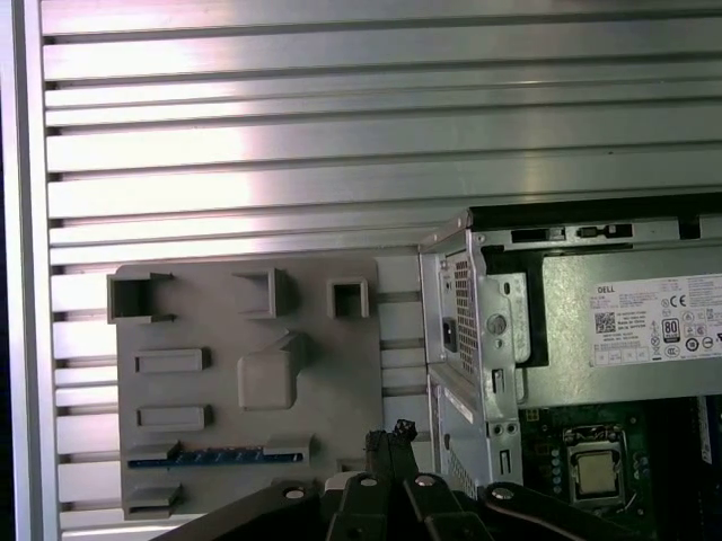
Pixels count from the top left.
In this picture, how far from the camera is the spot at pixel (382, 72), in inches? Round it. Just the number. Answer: 15
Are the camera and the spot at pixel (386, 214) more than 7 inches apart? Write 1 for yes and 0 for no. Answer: 1
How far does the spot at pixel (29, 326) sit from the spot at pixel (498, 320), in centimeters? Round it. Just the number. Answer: 38
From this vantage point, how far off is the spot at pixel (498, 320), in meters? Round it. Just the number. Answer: 0.21
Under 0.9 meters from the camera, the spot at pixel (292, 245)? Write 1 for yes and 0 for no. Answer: 1
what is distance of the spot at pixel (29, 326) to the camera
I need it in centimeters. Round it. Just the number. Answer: 38
